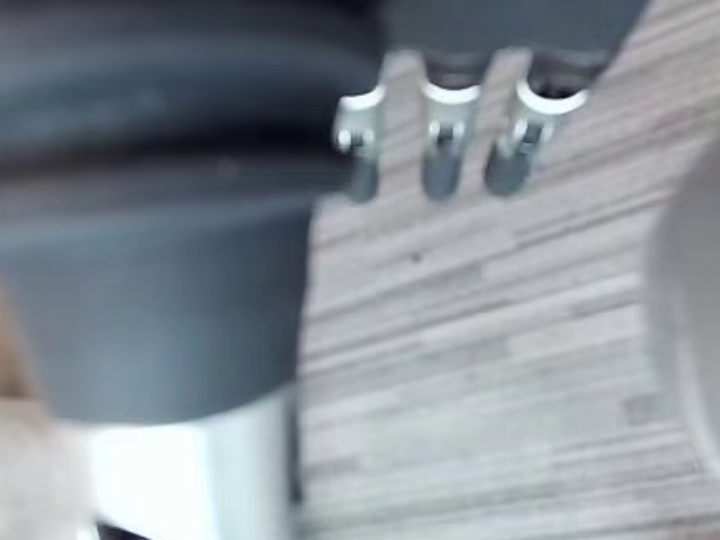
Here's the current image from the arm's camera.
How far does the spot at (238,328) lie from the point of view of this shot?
9.8 cm
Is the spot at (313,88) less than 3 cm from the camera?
no
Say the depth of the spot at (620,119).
54.7 cm
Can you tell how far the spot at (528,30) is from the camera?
8.2 cm
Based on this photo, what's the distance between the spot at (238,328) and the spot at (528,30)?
7.3 cm
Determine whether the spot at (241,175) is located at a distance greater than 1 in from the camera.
yes
